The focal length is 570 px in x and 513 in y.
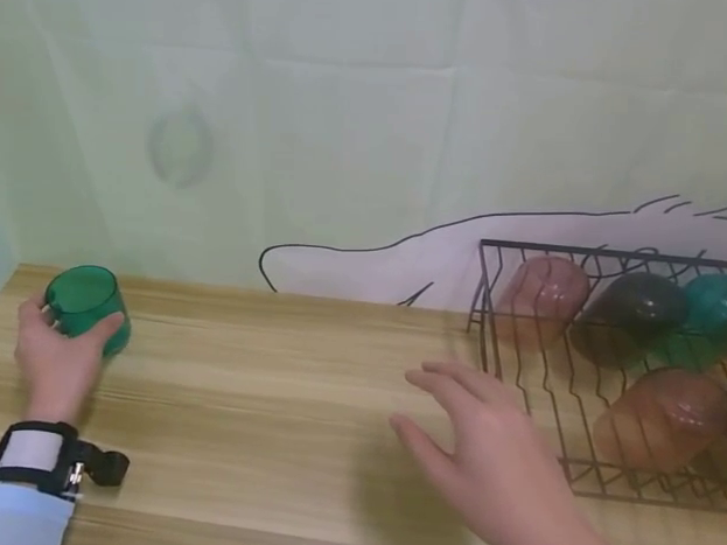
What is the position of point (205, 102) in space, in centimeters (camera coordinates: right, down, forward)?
(-14.1, -17.0, 49.3)

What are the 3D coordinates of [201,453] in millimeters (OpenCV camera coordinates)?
(-159, 197, 549)

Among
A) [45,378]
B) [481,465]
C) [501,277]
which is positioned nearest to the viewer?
[481,465]

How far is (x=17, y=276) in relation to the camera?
679 millimetres

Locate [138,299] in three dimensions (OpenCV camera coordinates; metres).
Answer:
(-0.271, 0.036, 0.663)

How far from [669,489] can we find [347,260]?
371mm

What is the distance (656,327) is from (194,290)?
1.617 ft

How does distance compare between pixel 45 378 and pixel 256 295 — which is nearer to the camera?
pixel 45 378

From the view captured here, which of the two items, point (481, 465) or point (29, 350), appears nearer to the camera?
point (481, 465)

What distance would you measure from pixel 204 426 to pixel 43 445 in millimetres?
172

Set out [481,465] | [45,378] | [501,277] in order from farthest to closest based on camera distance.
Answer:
1. [501,277]
2. [45,378]
3. [481,465]

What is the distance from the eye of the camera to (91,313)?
55.5 centimetres

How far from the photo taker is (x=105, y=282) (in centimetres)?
56.7

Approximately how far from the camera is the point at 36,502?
396 mm

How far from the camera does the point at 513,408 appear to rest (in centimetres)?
41.3

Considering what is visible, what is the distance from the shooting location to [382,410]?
2.013 feet

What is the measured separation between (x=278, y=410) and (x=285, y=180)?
26.4 centimetres

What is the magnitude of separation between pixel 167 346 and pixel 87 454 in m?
0.19

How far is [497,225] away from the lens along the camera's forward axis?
0.61m

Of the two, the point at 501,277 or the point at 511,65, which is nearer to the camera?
the point at 511,65

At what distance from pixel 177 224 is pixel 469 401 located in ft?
1.26

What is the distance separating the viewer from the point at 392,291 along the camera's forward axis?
696 mm

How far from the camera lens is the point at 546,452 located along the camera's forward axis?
15.94 inches
